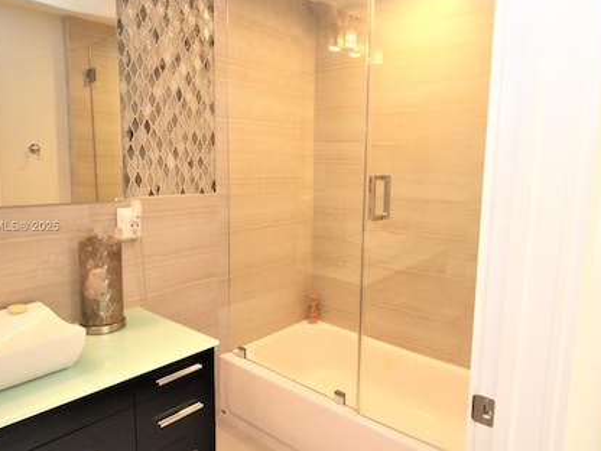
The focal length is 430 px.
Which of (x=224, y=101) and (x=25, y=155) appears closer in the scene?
(x=25, y=155)

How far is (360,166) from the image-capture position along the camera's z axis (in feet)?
8.99

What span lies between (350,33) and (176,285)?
6.01 ft

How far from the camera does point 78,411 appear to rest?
1432mm

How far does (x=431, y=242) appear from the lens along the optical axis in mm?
2451

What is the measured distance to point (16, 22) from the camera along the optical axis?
1.71 metres

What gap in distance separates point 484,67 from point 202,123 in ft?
4.90

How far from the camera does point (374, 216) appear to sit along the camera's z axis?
2.65 m

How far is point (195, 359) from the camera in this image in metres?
1.76

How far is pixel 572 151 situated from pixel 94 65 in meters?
1.87

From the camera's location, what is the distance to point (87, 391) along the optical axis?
4.69 feet

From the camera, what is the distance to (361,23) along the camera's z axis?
8.45 ft

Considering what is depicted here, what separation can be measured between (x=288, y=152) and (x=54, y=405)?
6.31ft

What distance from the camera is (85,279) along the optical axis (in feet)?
6.02

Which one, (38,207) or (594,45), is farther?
(38,207)

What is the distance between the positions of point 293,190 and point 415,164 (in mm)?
851

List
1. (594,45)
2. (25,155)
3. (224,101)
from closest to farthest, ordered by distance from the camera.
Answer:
(594,45) < (25,155) < (224,101)

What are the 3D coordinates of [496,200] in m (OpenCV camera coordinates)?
(0.36, -0.05, 0.75)

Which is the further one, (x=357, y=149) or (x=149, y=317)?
(x=357, y=149)

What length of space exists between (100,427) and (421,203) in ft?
6.13

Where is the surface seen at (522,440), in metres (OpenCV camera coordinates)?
(0.42, 0.41, 0.78)

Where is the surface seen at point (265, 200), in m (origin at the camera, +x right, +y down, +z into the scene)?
(-0.21, -0.16, 2.73)

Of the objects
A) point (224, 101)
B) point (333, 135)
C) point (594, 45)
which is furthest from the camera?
point (333, 135)
